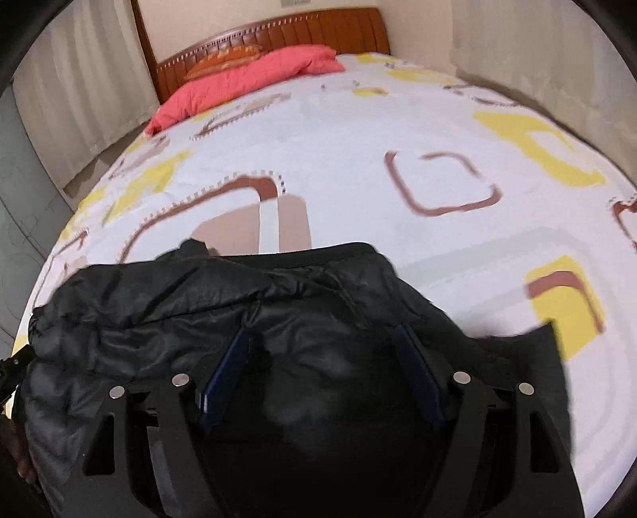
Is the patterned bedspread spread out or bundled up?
It is spread out over the bed.

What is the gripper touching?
A black, shiny padded garment

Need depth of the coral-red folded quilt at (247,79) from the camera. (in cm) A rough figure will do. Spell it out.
Seventy-two centimetres.

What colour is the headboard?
The headboard is reddish brown.

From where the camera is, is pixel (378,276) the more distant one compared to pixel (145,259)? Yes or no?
No.

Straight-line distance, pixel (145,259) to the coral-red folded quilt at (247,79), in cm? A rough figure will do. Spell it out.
Eighty-eight centimetres.

